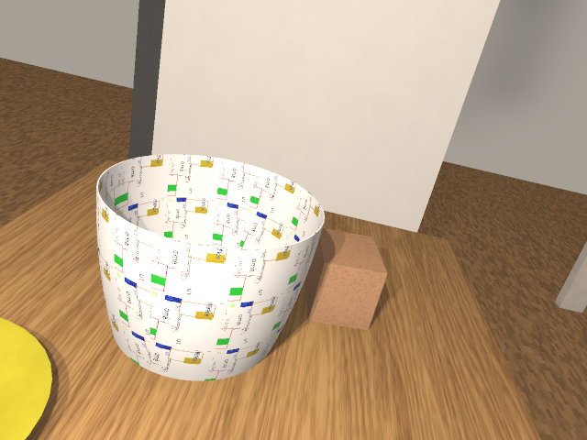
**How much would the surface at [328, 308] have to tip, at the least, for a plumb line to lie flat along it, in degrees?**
0

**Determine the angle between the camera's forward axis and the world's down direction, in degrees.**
66

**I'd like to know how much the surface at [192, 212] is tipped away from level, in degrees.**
83

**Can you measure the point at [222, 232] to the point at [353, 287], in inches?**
6.1

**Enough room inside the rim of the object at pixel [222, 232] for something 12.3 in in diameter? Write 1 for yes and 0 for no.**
0

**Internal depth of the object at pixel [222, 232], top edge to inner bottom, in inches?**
5.3

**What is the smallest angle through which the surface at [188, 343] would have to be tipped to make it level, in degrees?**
81

